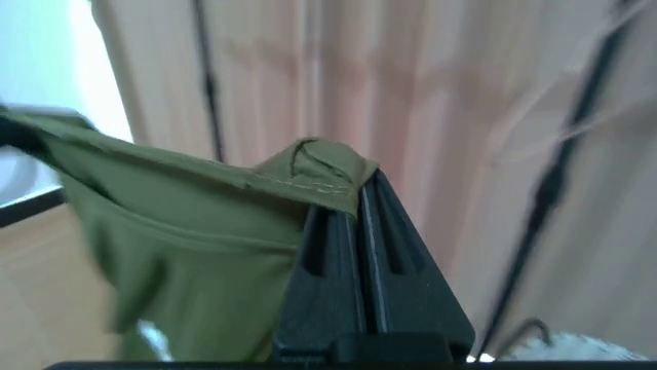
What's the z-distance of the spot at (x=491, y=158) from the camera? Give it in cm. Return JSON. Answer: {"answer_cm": 69.9}
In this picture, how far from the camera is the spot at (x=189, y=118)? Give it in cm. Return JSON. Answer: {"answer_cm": 116.5}
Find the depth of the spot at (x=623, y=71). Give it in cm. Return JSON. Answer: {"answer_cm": 52.4}
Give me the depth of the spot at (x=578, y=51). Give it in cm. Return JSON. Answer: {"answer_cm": 54.2}
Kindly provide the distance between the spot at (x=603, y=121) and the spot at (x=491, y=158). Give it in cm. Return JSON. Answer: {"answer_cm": 19.5}
